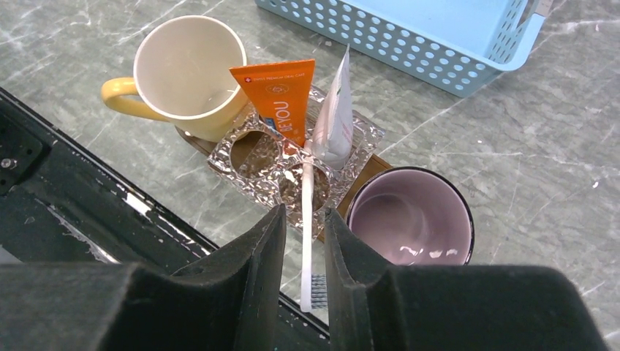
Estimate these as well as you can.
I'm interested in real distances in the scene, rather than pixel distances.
**Question:** Please estimate how far the point at (234, 131) lies from the point at (218, 37). Use a full sentence.
**Answer:** The estimated distance from the point at (218, 37) to the point at (234, 131) is 75 millimetres.

**Question:** Please determine whether the point at (277, 186) is closer to the camera than the point at (378, 152). Return a boolean.
**Answer:** True

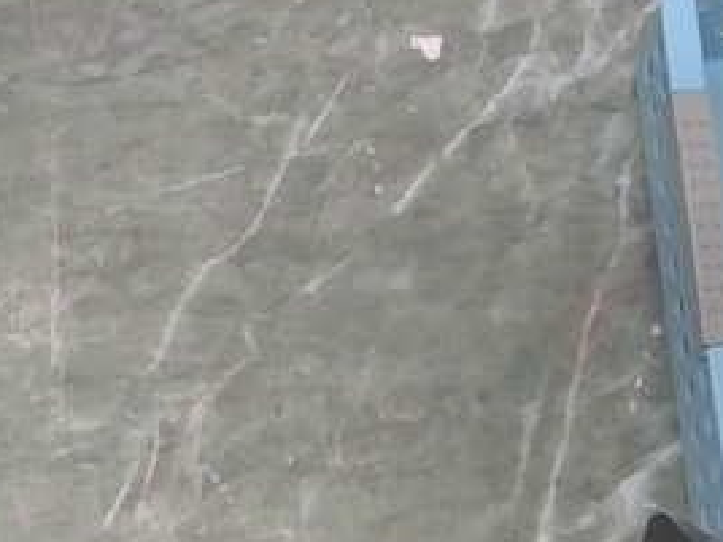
**Question:** Please estimate how far the point at (114, 287) lies from the point at (217, 300). Use a full sentence.
**Answer:** The estimated distance from the point at (217, 300) to the point at (114, 287) is 37 millimetres.

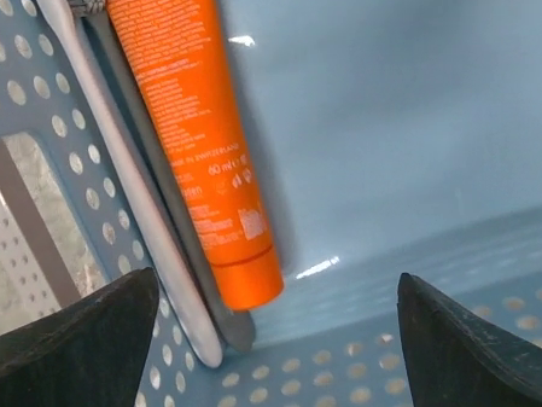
**Question:** Please estimate how far the point at (467, 330) lies from the point at (103, 30). Use a full sentence.
**Answer:** The estimated distance from the point at (103, 30) to the point at (467, 330) is 182 millimetres.

